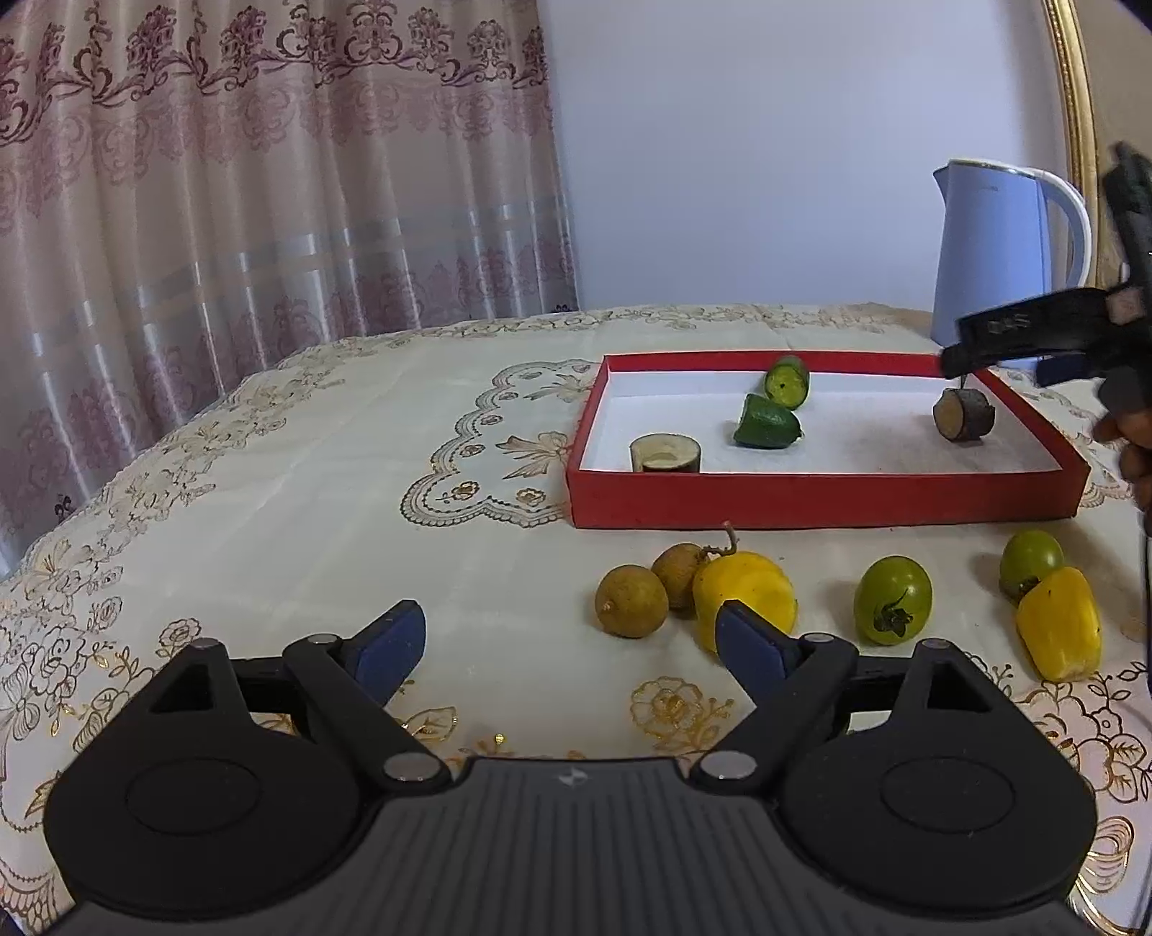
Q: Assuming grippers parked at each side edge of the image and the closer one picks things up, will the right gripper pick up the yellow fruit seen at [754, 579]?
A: yes
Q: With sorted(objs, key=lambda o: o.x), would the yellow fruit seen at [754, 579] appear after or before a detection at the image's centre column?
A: after
